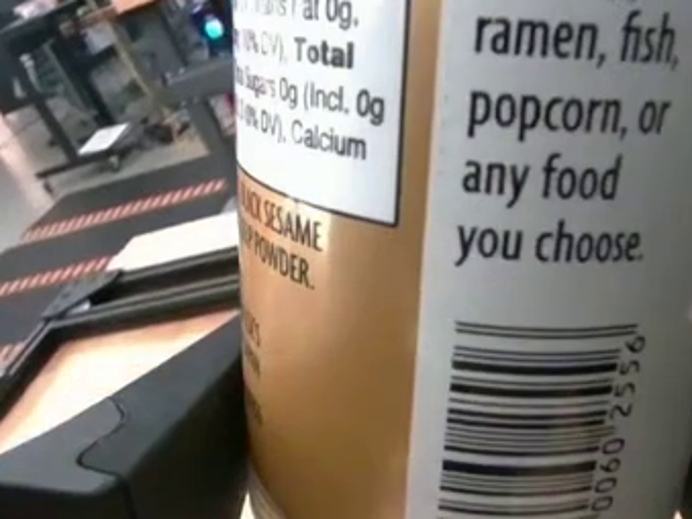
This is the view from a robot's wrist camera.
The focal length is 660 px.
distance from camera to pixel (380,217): 6.0 centimetres
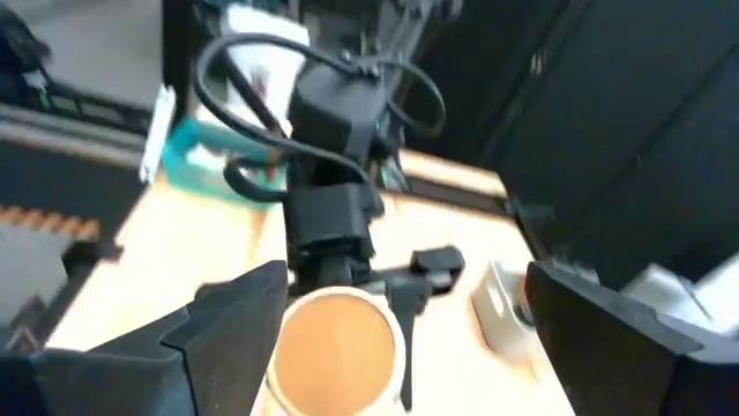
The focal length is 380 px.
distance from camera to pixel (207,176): 58.7 centimetres
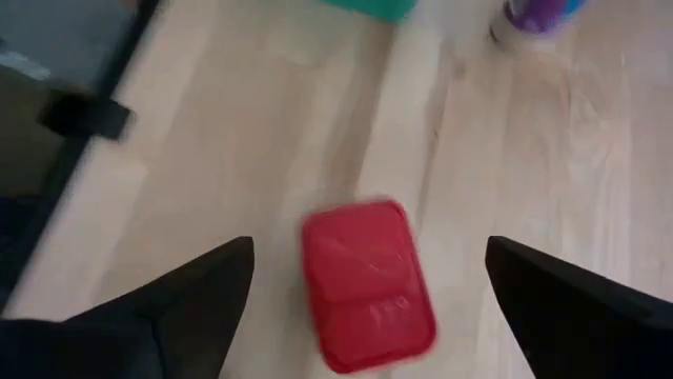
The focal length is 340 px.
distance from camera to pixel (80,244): 21.5 centimetres
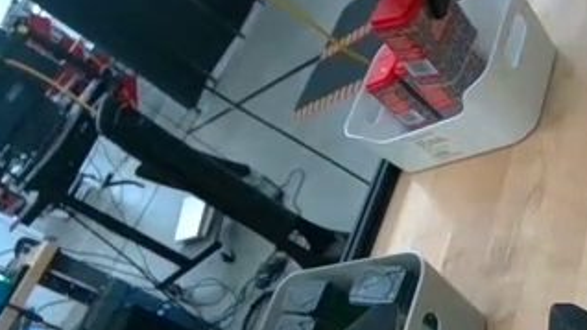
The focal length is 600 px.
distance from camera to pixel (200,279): 328.9 centimetres
